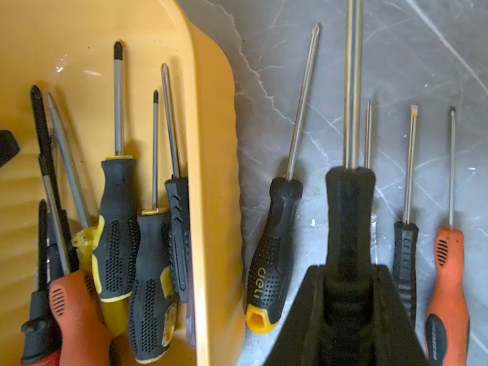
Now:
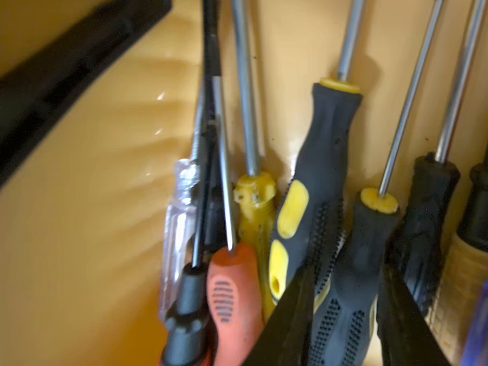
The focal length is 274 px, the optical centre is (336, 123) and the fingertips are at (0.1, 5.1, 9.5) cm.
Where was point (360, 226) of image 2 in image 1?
[141, 228]
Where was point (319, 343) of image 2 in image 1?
[130, 310]
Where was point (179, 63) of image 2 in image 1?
[34, 178]
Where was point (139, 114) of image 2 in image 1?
[9, 211]
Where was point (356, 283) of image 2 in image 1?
[144, 262]
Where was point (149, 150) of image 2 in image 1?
[21, 232]
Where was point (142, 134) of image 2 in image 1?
[14, 223]
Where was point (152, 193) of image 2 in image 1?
[23, 264]
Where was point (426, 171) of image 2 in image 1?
[167, 184]
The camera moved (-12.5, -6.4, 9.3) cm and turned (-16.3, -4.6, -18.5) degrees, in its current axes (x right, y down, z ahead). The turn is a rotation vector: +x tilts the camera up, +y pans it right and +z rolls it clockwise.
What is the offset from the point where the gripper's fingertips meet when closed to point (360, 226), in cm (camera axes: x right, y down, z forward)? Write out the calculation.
In image 1: (141, 228)
Lens distortion: small
Without the rotation = (141, 228) rotated by (16.3, 4.6, 18.5) degrees = (169, 87)
Disparity in x = 169 - 360 = -191 px
Pixels from centre = 169 - 336 = -167 px
Depth = (focal length * move right - pixels from centre * move ahead) / disparity = (274 * (-12.5) - (-167) * 9.3) / (-191) = (-3425 - (-1553.1)) / (-191) = -1871.9 / (-191) = 9.8 cm
Right of the camera ~ 0.9 cm
Down from the camera ~ 3.4 cm
Offset = (right, down, depth) - fingertips = (0.9, 3.4, 9.8) - (0.1, 5.1, 9.5) = (0.8, -1.7, 0.3) cm
Would the fingertips close on that exact spot? maybe
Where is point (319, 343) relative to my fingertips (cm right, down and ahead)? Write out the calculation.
In image 1: (130, 310)
Lens distortion: small
Without the rotation = (130, 310) rotated by (16.3, 4.6, 18.5) degrees = (151, 150)
Disparity in y = 150 - 343 = -193 px
Pixels from centre = 150 - 123 = 27 px
Depth = (focal length * move down - pixels from centre * move ahead) / disparity = (274 * (-6.4) - 27 * 9.3) / (-193) = (-1753.6 - 251.1) / (-193) = -2004.7 / (-193) = 10.4 cm
Right of the camera ~ -0.6 cm
Down from the camera ~ 7.8 cm
Offset = (right, down, depth) - fingertips = (-0.6, 7.8, 10.4) - (0.1, 5.1, 9.5) = (-0.7, 2.7, 0.9) cm
Would the fingertips close on that exact spot? no
